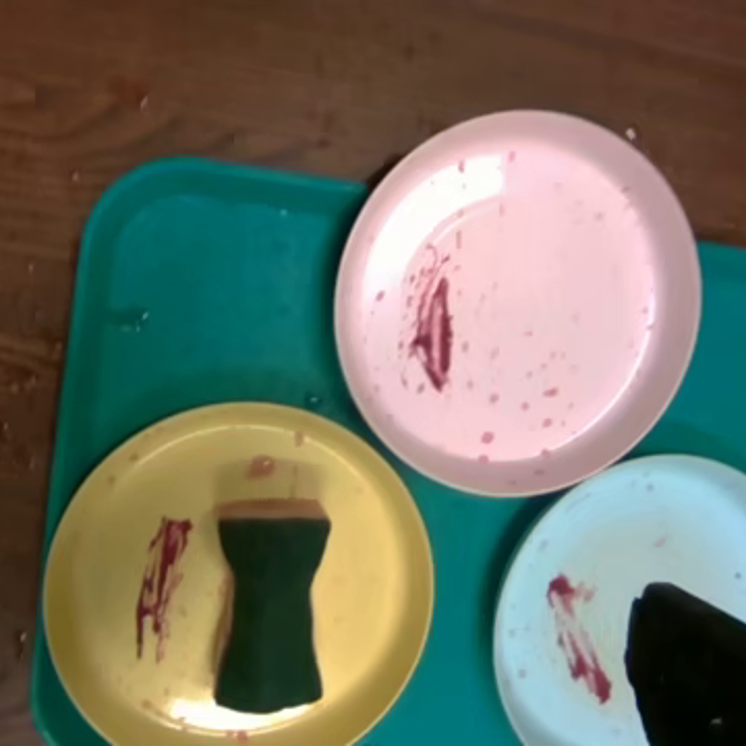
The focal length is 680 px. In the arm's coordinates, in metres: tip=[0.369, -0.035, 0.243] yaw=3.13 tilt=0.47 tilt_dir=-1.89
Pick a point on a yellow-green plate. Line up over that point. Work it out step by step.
Yellow-green plate: at (191, 465)
Where the gripper would land: (226, 440)
Gap right in the image: about -0.017 m
Gap up in the image: about -0.012 m
Image right, in the arm's axes = (cos(yaw), sin(yaw)) = (cos(3.13), sin(3.13)) = (-1.000, 0.012)
Image up, in the arm's axes = (-sin(yaw), cos(yaw)) = (-0.012, -1.000)
Move = gap right * image right + gap up * image up = -0.017 * (-1.000, 0.012) + (-0.012) * (-0.012, -1.000) = (0.017, 0.012) m
Target = tip + move = (0.369, -0.035) + (0.017, 0.012) = (0.386, -0.023) m
Distance to move = sqrt(0.017^2 + 0.012^2) = 0.021 m
Lined up already (within 0.02 m)? 0.021 >= 0.02, so no
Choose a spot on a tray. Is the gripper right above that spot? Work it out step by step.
Tray: at (202, 320)
Where the gripper would land: (226, 440)
Gap right in the image: about -0.013 m
Gap up in the image: about 0.059 m
Image right, in the arm's axes = (cos(yaw), sin(yaw)) = (cos(3.13), sin(3.13)) = (-1.000, 0.012)
Image up, in the arm's axes = (-sin(yaw), cos(yaw)) = (-0.012, -1.000)
Move = gap right * image right + gap up * image up = -0.013 * (-1.000, 0.012) + 0.059 * (-0.012, -1.000) = (0.012, -0.059) m
Target = tip + move = (0.369, -0.035) + (0.012, -0.059) = (0.381, -0.094) m
Distance to move = sqrt(0.012^2 + (-0.059)^2) = 0.060 m
Lined up (within 0.02 m)? 0.060 >= 0.02, so no
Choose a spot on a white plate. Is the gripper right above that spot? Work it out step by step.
White plate: at (670, 519)
Where the gripper would land: (226, 440)
Gap right in the image: about 0.244 m
Gap up in the image: about -0.045 m
Image right, in the arm's axes = (cos(yaw), sin(yaw)) = (cos(3.13), sin(3.13)) = (-1.000, 0.012)
Image up, in the arm's axes = (-sin(yaw), cos(yaw)) = (-0.012, -1.000)
Move = gap right * image right + gap up * image up = 0.244 * (-1.000, 0.012) + (-0.045) * (-0.012, -1.000) = (-0.243, 0.048) m
Target = tip + move = (0.369, -0.035) + (-0.243, 0.048) = (0.126, 0.013) m
Distance to move = sqrt((-0.243)^2 + 0.048^2) = 0.248 m
Lined up (within 0.02 m)? 0.248 >= 0.02, so no
